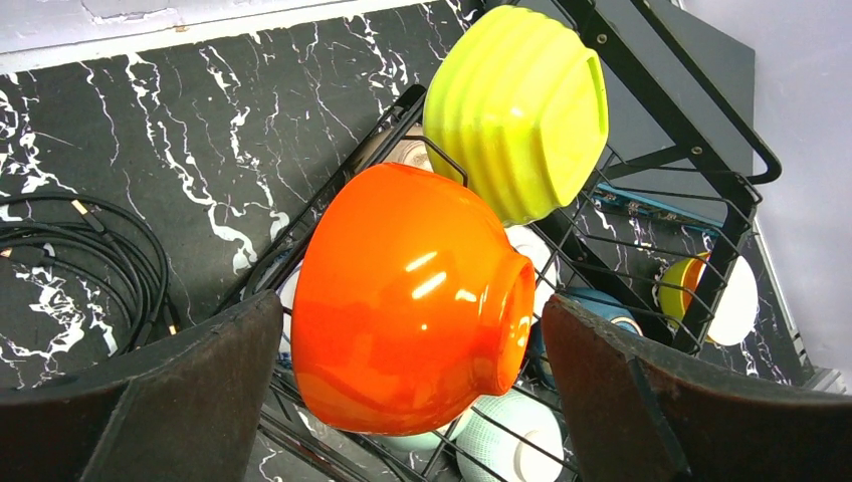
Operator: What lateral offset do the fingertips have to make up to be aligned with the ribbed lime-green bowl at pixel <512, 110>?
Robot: Just about 0.041 m to the right.
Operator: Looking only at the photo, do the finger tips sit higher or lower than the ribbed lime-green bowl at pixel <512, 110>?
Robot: In the photo, the finger tips appear lower than the ribbed lime-green bowl at pixel <512, 110>.
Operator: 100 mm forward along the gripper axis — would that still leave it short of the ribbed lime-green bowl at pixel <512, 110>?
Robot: no
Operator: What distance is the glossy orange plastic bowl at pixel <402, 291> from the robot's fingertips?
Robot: 0.018 m.
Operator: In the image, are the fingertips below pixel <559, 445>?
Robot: No.
